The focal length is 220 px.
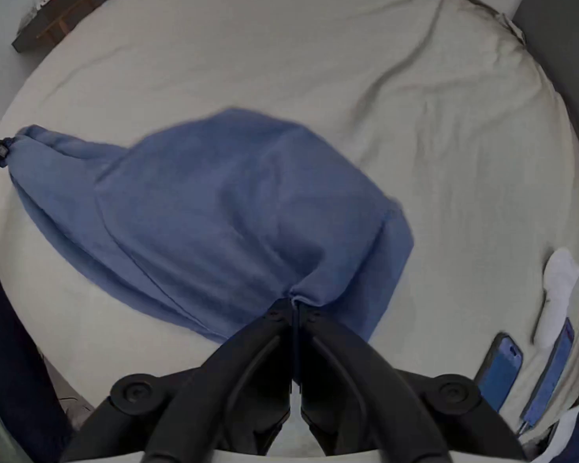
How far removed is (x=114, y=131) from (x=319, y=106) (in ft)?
0.82

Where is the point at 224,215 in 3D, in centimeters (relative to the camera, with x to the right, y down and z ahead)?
(-5.2, -1.2, 17.2)

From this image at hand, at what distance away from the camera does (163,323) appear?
170 mm

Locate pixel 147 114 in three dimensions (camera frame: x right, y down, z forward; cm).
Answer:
(-17.3, -13.5, 20.9)

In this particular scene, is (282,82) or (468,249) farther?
(282,82)

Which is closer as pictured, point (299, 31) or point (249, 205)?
point (249, 205)

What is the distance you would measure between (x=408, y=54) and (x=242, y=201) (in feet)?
1.04

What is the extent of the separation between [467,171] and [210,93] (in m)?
0.30

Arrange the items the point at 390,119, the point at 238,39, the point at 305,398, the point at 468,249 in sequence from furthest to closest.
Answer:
the point at 238,39 > the point at 390,119 > the point at 468,249 > the point at 305,398

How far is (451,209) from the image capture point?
177mm

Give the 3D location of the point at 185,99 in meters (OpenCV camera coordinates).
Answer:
(-0.123, -0.150, 0.211)

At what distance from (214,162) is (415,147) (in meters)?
0.20

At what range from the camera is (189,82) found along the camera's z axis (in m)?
0.22

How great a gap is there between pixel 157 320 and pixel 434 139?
0.33 meters

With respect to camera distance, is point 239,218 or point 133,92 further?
point 133,92

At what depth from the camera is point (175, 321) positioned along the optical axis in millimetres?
168

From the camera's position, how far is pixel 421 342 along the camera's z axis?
160 mm

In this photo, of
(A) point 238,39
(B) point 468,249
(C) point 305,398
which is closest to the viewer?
(C) point 305,398

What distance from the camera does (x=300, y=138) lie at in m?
0.19

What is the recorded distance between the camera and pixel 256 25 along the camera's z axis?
245 mm

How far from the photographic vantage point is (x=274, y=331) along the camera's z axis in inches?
3.31

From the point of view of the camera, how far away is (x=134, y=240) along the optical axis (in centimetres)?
17.0

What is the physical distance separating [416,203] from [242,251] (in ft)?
0.51
